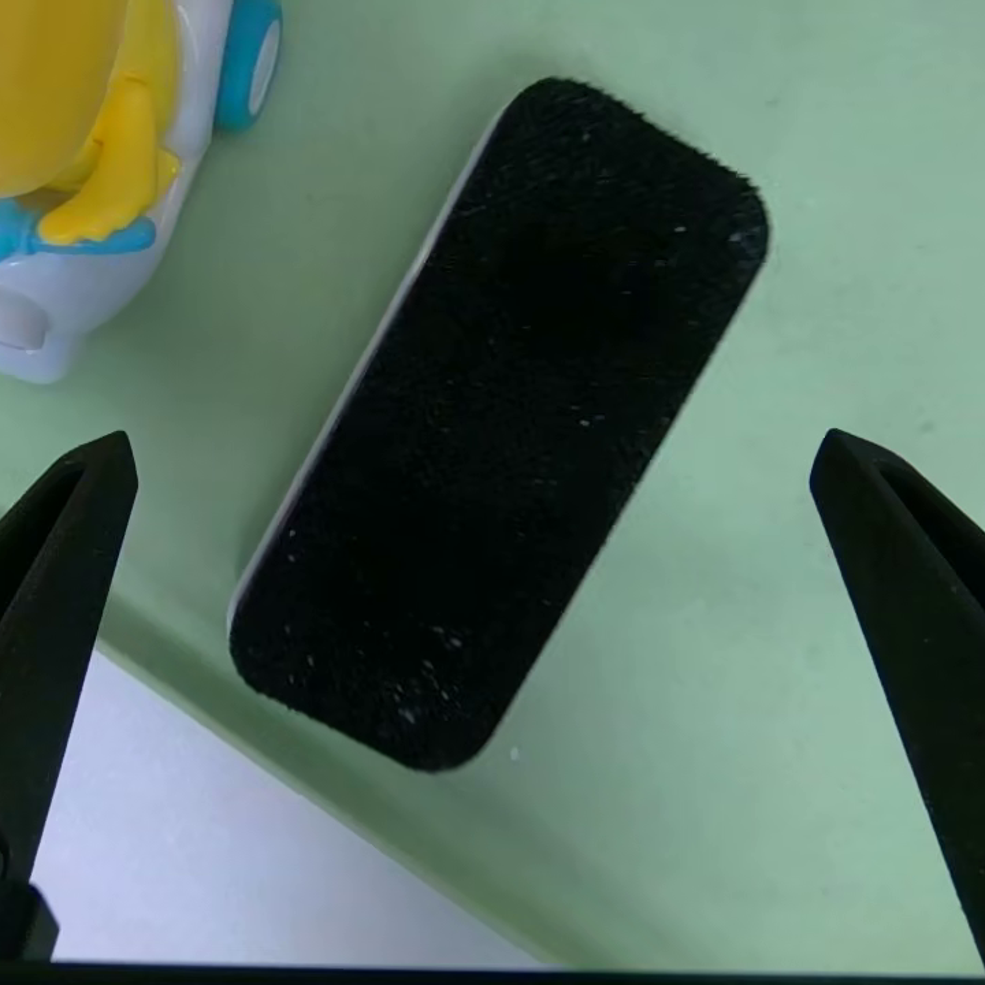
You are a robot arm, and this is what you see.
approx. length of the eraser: 0.121 m
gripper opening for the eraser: 0.054 m
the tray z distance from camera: 0.188 m
